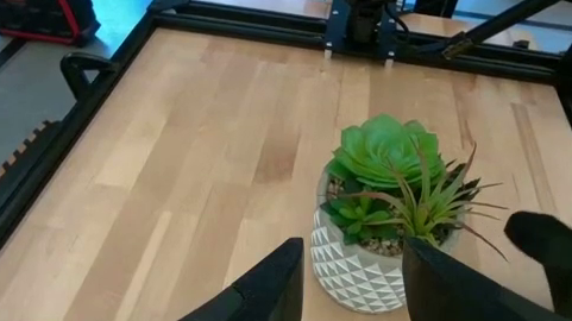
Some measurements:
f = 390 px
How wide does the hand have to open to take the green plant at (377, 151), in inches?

That'd be about 3.4in.

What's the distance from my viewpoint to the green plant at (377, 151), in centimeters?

That's 32.6cm.

